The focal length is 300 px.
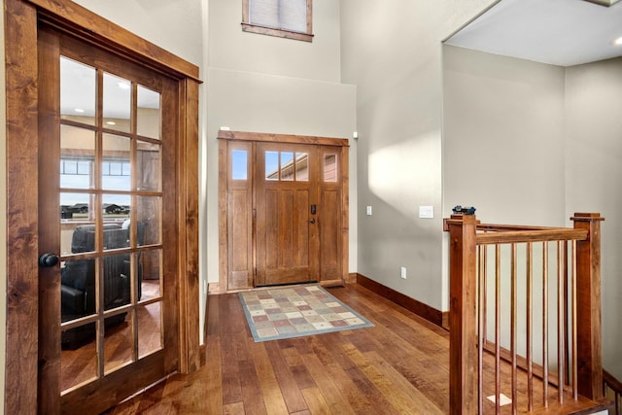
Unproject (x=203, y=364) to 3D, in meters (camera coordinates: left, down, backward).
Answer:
(0.78, 1.14, -2.18)

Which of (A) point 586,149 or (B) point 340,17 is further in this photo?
(B) point 340,17

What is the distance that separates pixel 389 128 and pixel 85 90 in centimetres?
302

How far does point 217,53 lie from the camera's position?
446 centimetres

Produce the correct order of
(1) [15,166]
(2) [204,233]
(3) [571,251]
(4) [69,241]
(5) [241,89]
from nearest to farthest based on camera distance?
1. (1) [15,166]
2. (4) [69,241]
3. (3) [571,251]
4. (2) [204,233]
5. (5) [241,89]

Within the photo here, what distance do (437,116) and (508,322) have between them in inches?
87.0

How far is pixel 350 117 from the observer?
455 centimetres

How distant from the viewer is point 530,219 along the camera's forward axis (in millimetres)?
3303

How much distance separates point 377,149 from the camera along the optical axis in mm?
3949

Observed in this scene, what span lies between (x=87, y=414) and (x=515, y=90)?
174 inches

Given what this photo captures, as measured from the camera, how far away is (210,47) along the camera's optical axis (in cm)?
442

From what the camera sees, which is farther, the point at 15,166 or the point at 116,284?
the point at 116,284

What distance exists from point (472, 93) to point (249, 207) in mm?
2976

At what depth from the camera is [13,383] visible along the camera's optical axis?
47.8 inches

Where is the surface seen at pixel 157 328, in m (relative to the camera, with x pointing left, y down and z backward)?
(0.99, 0.78, -1.95)

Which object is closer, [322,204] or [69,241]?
[69,241]

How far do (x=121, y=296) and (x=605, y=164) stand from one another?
4622 millimetres

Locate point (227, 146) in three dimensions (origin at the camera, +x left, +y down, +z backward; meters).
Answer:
(1.13, -0.83, -4.10)

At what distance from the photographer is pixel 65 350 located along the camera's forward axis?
4.92 ft

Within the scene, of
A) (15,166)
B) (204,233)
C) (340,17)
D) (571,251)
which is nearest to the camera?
(15,166)

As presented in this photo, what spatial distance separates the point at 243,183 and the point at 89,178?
259 centimetres

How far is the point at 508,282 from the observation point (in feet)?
10.2

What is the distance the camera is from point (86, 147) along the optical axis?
1575mm
